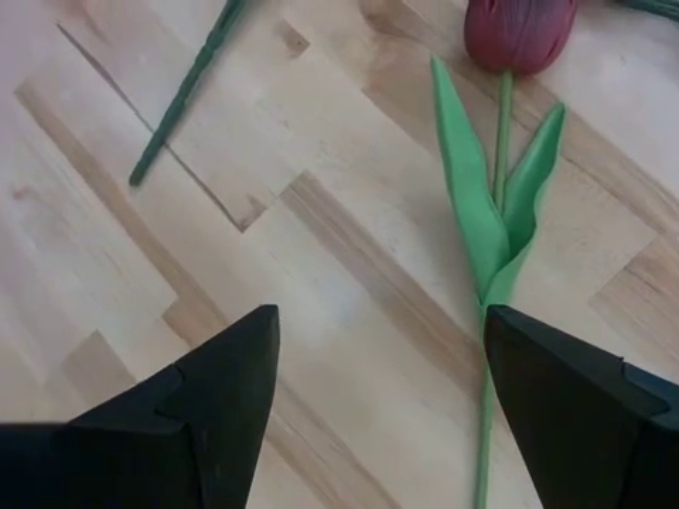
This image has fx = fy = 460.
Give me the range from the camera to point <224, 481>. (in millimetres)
71 millimetres

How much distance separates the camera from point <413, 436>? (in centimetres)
19.5 centimetres

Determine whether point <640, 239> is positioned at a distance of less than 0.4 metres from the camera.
Yes

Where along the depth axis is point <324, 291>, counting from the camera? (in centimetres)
20.8 centimetres

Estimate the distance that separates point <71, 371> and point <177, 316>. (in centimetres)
6.4 centimetres

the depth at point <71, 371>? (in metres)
0.231 metres

